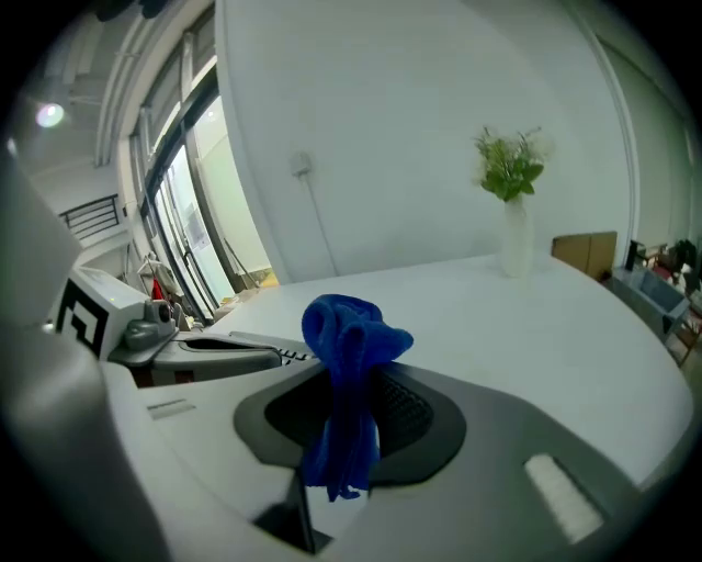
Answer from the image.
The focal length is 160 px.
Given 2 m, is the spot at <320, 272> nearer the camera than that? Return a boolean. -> True
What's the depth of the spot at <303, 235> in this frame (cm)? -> 76.9 cm.
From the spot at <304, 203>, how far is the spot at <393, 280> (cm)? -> 52.8 cm.
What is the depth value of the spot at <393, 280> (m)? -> 0.487 m.
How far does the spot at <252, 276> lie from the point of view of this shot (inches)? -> 58.0 in.
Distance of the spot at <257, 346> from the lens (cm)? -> 13.3 cm.
